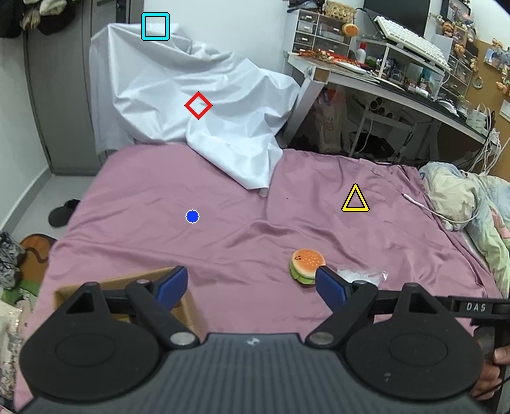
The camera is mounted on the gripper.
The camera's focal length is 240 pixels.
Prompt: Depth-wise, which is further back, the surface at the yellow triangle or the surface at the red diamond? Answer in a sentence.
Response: The surface at the red diamond is farther.

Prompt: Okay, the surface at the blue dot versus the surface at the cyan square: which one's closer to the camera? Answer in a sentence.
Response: It's the surface at the blue dot.

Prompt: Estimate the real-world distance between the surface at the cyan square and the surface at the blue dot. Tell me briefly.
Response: Around 79.7 centimetres.

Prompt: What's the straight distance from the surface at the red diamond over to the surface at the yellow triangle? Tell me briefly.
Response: About 49.0 centimetres apart.

